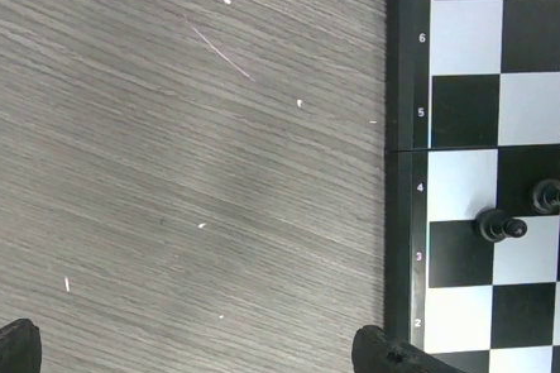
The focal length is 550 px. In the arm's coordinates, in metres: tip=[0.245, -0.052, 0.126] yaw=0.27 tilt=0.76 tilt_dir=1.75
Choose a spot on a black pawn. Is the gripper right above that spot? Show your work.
Black pawn: pixel (553, 196)
Going straight down, the gripper lands at: (177, 279)
Gap right in the image ≈ 0.169 m
Gap up in the image ≈ 0.040 m
Image right, in the arm's axes = (cos(yaw), sin(yaw)) = (cos(0.27), sin(0.27)) = (0.964, 0.267)
Image up, in the arm's axes = (-sin(yaw), cos(yaw)) = (-0.267, 0.964)
Move = gap right × image right + gap up × image up = 0.169 × (0.964, 0.267) + 0.040 × (-0.267, 0.964) = (0.152, 0.084) m
Goal = tip + move = (0.245, -0.052) + (0.152, 0.084) = (0.397, 0.032) m
Distance to move = √(0.152² + 0.084²) = 0.174 m
Lined up (within 0.02 m)? 0.174 ≥ 0.02, so no
